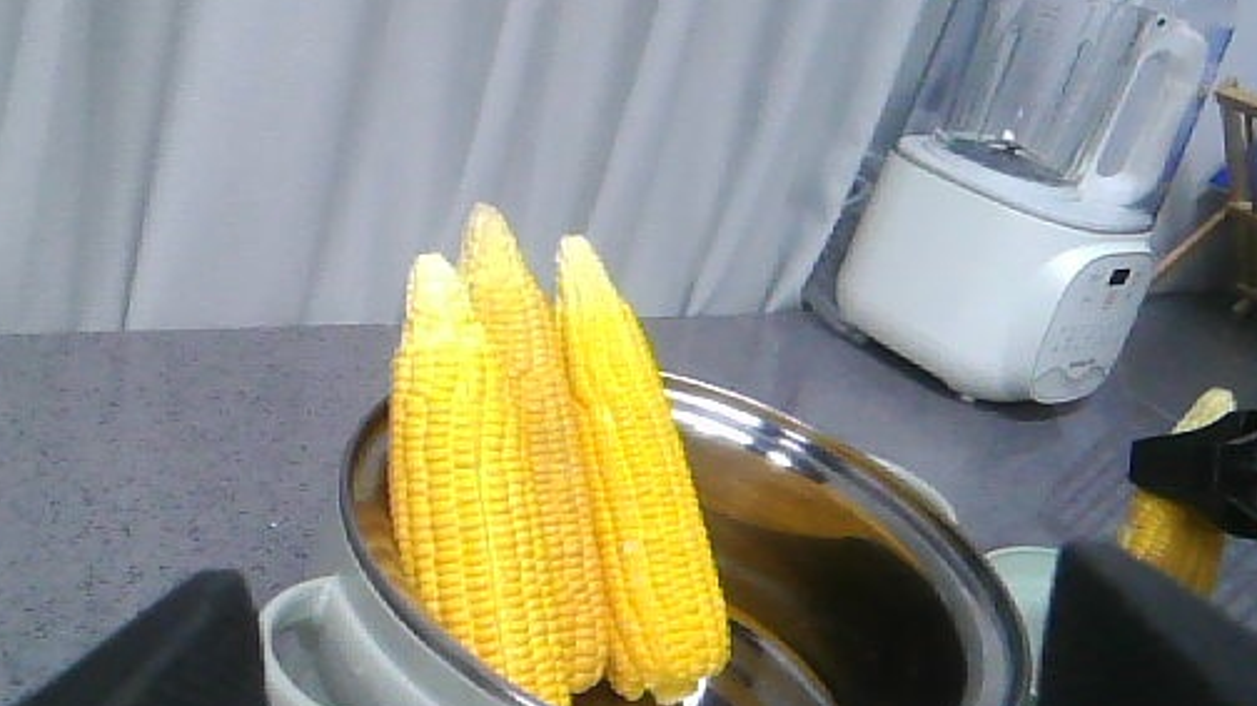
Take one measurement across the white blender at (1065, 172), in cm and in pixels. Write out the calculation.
Real size ≈ 20.7 cm
Edges: (914, 108), (1155, 211)
Apparent size = √((1155 − 914)² + (211 − 108)²) = 262 px
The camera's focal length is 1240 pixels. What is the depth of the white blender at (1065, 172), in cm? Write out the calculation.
Depth = focal length × real size ÷ apparent size = 1240 × 20.7 ÷ 262 = 98.0 cm
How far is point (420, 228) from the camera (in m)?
0.80
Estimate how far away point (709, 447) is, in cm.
50.5
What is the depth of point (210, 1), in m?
0.65
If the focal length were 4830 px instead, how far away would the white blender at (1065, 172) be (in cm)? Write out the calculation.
Depth = focal length × real size ÷ apparent size = 4830 × 20.7 ÷ 262 = 381.6 cm
